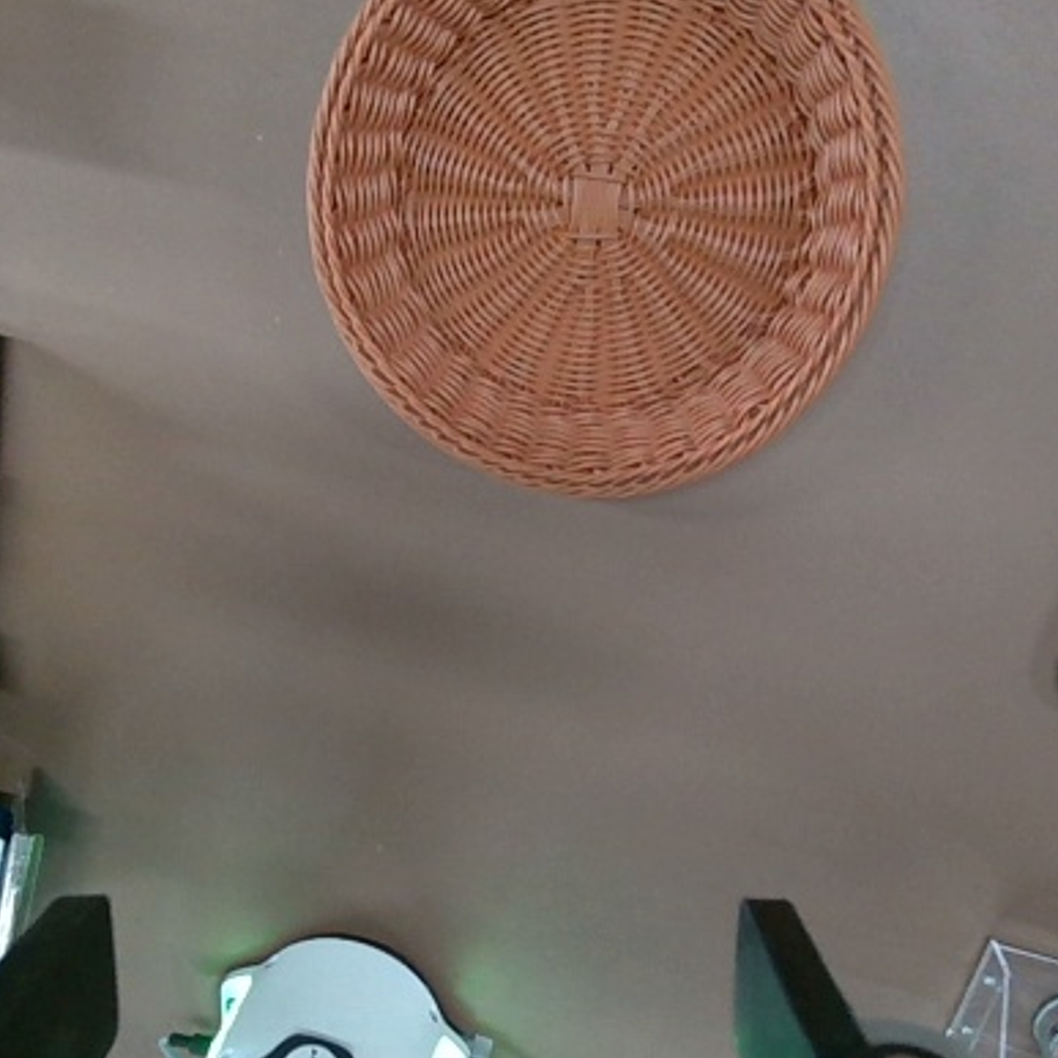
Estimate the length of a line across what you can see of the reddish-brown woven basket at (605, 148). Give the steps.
Physical size ≈ 29.1 cm
Opposite edges: (310, 200), (898, 200)
Size in pixels = 898 - 310 = 588 px
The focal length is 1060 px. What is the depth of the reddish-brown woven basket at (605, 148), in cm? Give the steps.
Depth = focal length · physical size / size in pixels = 1060 · 29.1 / 588 = 52.5 cm
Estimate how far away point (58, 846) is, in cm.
77.6
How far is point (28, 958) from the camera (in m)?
0.128
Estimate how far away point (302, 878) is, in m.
0.751
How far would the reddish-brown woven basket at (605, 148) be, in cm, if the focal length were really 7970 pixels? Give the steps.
Depth = focal length · physical size / size in pixels = 7970 · 29.1 / 588 = 394.4 cm
